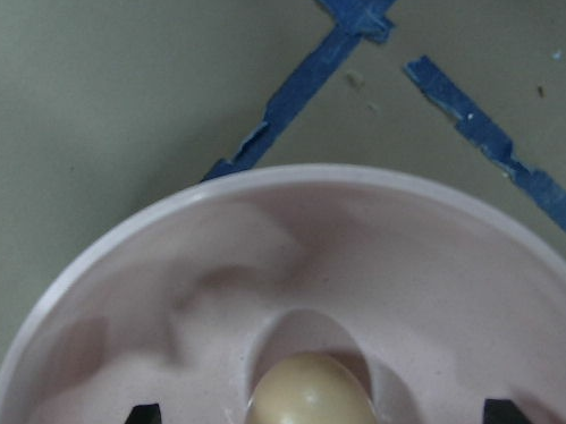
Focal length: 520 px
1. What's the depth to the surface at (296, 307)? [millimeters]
The depth is 175 millimeters.
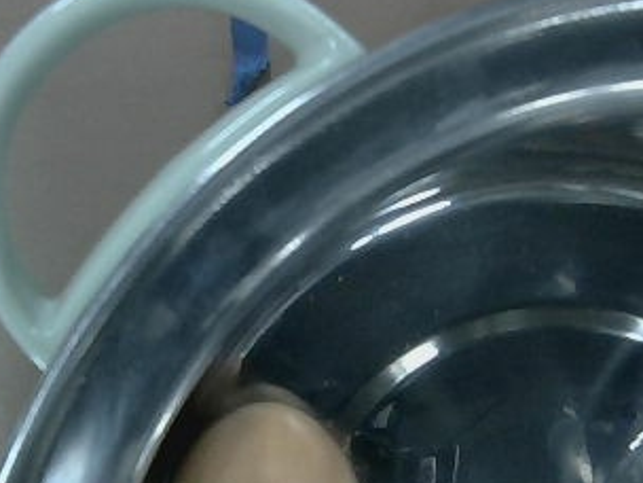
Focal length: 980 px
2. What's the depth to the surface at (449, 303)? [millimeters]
The depth is 245 millimeters.
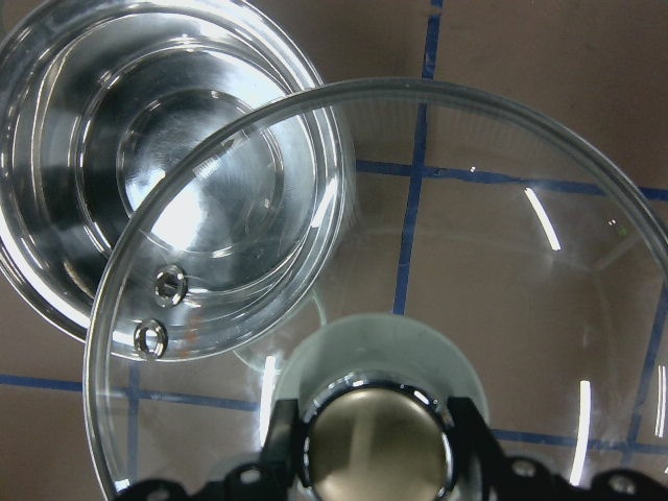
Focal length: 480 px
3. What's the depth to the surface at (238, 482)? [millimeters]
The depth is 107 millimeters.
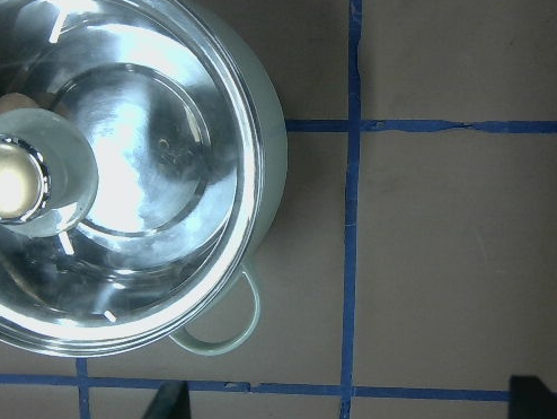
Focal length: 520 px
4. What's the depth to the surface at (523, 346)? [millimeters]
The depth is 446 millimeters.
